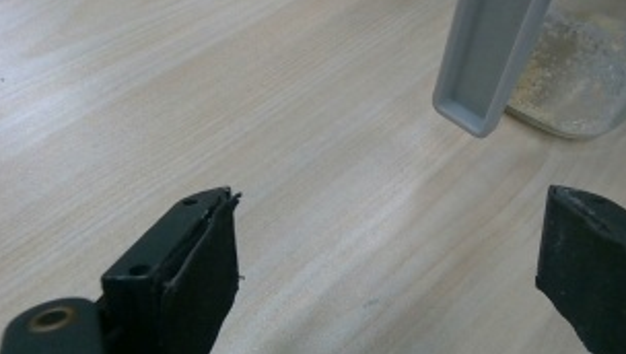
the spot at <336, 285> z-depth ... 13.7 centimetres
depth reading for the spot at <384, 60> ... 19.7 centimetres
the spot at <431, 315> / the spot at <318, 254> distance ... 4.0 centimetres
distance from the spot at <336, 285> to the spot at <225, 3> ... 15.8 centimetres
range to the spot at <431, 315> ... 12.9 centimetres
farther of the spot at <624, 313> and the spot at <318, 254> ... the spot at <318, 254>
